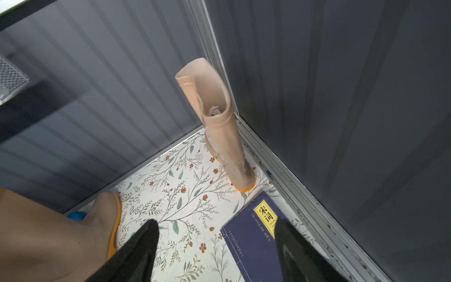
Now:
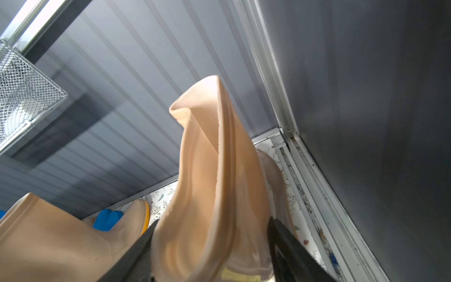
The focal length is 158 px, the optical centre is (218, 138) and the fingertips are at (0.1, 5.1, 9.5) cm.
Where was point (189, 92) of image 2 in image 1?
[189, 66]
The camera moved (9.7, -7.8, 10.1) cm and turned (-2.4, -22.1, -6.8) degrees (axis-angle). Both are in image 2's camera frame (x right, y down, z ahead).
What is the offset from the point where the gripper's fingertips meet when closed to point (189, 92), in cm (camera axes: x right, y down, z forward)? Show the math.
Same point in image 1: (189, 66)
Lens distortion: small
Corrected for the turn = (189, 66) rotated by (2.4, 22.1, 6.8) degrees = (260, 57)
Parallax in x = 260 − 189 = 71 px
Pixels from centre = 260 − 218 = 42 px
Depth = (focal length × move right − pixels from centre × move ahead) ÷ parallax = (158 × 9.7 − 42 × 10.1) ÷ 71 = (1532.6 − 424.2) ÷ 71 = 1108.4 ÷ 71 = 15.6 cm
Right of the camera ≈ -2.9 cm
Down from the camera ≈ -4.2 cm
Offset = (right, down, depth) − fingertips = (-2.9, -4.2, 15.6) − (0.1, 5.1, 9.5) = (-3.0, -9.3, 6.1) cm
Between the fingers? no
